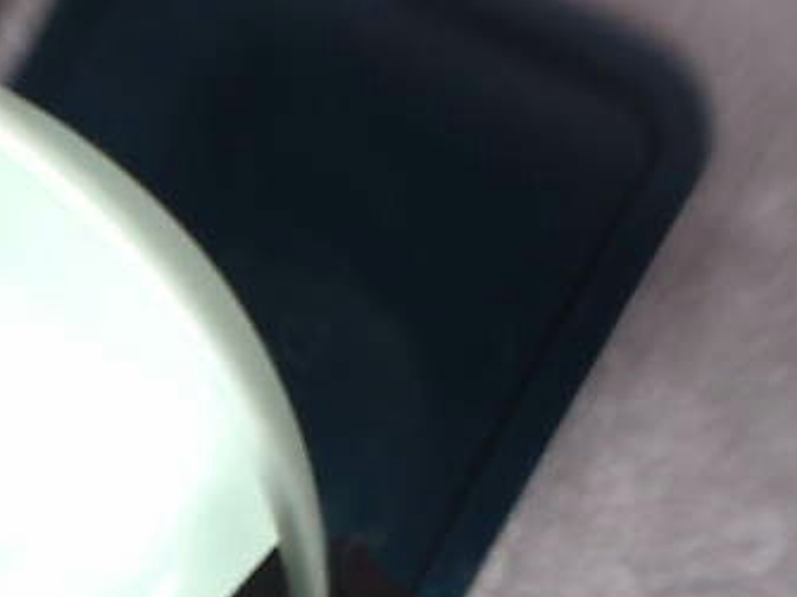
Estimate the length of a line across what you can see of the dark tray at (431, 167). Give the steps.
Real size ≈ 15.4 cm
Edge pixels: (33, 49), (590, 360)
Size in pixels = √((590 - 33)² + (360 - 49)²) = 638 px
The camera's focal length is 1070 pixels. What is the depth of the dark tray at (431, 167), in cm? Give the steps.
Distance from the camera = focal length · real size / size in pixels = 1070 · 15.4 / 638 = 25.8 cm
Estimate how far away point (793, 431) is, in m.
0.243
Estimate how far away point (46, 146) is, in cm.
10.1
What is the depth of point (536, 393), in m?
0.248
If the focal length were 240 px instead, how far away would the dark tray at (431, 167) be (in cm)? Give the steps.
Distance from the camera = focal length · real size / size in pixels = 240 · 15.4 / 638 = 5.8 cm
